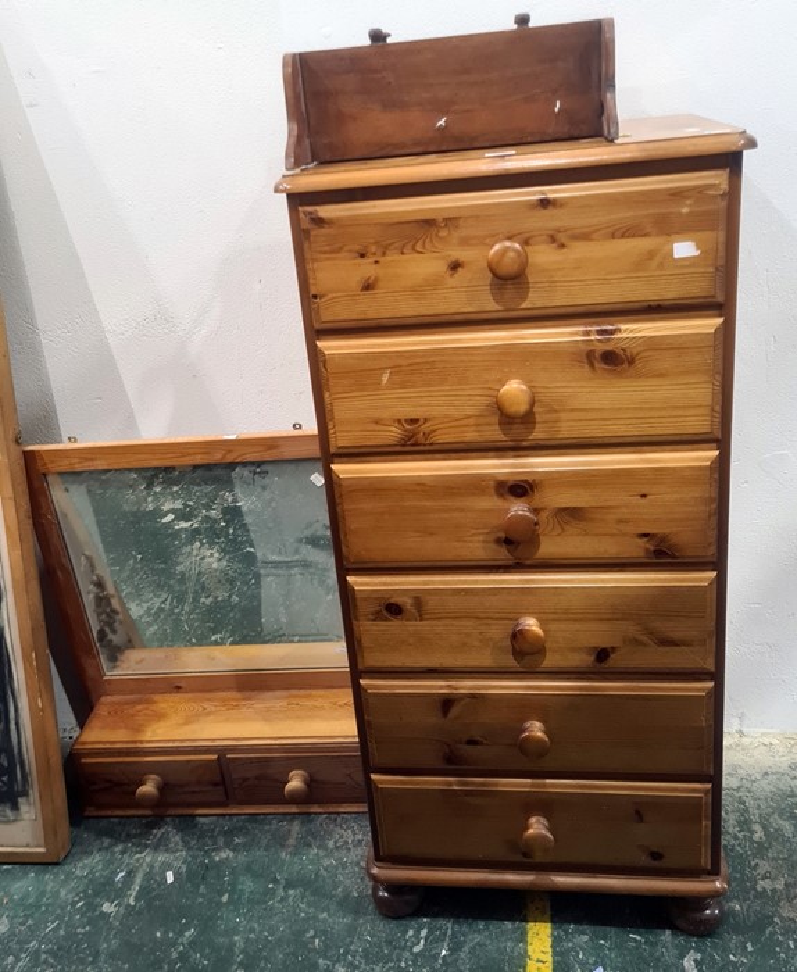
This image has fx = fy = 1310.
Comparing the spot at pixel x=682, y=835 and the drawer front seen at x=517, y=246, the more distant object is the spot at pixel x=682, y=835.
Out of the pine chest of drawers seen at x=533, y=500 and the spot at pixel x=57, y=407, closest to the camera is the pine chest of drawers seen at x=533, y=500.
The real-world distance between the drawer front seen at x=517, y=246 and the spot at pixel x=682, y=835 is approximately 0.90 m.
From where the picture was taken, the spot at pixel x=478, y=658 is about 1.85 m away.
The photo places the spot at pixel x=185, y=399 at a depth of 2.26 m.
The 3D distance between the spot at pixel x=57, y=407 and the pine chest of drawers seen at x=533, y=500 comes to 0.97 m.
